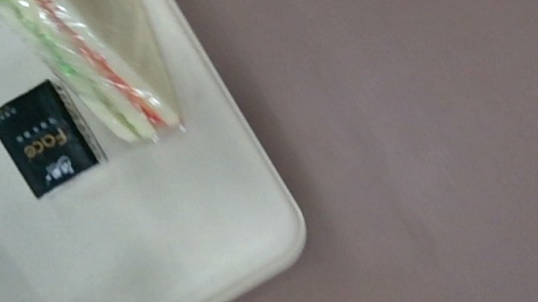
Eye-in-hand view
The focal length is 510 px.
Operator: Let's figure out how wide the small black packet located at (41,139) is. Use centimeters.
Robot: approximately 5.6 cm
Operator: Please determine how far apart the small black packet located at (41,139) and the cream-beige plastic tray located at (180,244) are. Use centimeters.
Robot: approximately 13.0 cm
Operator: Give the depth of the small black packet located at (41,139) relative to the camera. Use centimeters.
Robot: approximately 36.6 cm
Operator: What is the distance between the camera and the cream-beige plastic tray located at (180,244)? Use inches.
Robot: approximately 15.8 in
